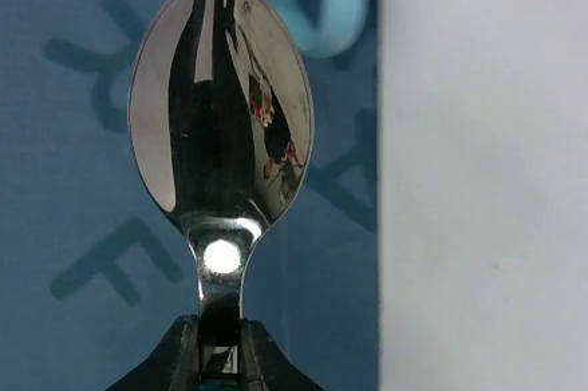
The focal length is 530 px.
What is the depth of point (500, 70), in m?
0.27
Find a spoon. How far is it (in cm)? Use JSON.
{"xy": [218, 95], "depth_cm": 11.5}
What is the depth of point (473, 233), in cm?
27.5
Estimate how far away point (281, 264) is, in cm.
26.2
